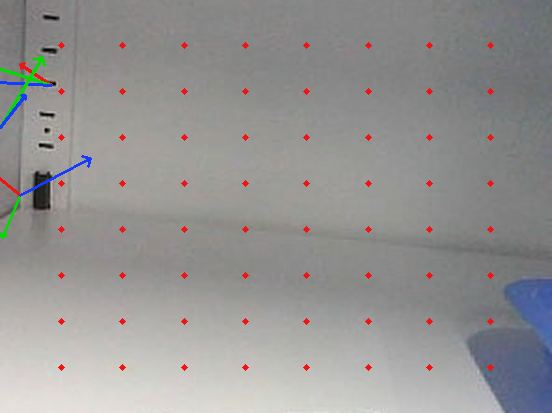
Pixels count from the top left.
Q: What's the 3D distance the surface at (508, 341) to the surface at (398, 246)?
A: distance from the surface at (508, 341) to the surface at (398, 246) is roughly 0.170 m
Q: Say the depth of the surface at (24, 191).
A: Seen from the camera, the surface at (24, 191) lies at a depth of 0.572 m.
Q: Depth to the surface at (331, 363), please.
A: The distance from the camera to the surface at (331, 363) is 0.357 m.
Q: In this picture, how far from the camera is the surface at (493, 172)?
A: From the lens, the surface at (493, 172) is about 0.576 m away.
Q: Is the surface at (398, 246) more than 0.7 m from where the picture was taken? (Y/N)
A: N
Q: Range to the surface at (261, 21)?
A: The estimated depth of the surface at (261, 21) from the camera is 0.561 m.
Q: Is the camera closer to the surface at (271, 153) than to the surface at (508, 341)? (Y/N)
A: N
